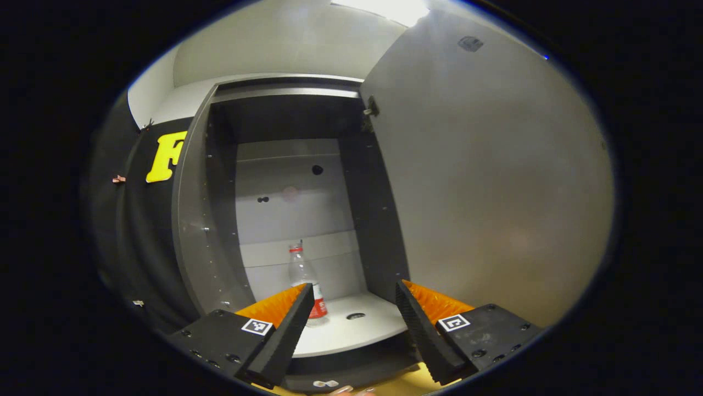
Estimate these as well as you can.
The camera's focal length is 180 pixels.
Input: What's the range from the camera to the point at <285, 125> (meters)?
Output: 0.439 meters
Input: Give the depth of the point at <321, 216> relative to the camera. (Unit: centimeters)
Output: 51.3 centimeters
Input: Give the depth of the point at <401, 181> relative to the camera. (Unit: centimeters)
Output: 27.5 centimeters
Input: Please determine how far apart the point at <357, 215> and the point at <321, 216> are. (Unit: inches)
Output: 4.2 inches
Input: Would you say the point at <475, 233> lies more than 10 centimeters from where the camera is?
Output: yes
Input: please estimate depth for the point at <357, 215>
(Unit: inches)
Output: 19.5 inches
